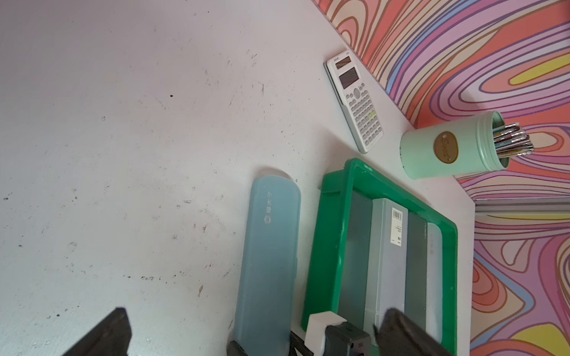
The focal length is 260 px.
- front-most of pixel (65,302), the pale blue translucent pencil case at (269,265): pixel (65,302)
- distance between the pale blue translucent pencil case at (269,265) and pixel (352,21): 452 mm
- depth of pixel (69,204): 208 mm
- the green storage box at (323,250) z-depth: 374 mm
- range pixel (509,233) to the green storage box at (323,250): 761 mm
